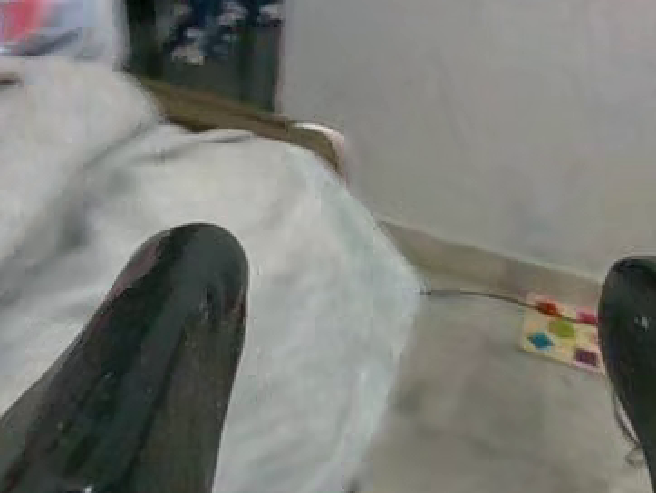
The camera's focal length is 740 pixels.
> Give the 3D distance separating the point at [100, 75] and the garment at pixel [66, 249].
Somewhere around 92 mm.
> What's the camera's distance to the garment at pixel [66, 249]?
I'd say 221 mm.
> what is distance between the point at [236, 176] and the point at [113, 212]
roughly 52 mm
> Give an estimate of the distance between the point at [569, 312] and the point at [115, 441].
About 1488 mm.
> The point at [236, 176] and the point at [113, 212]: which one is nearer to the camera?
The nearer one is the point at [113, 212].
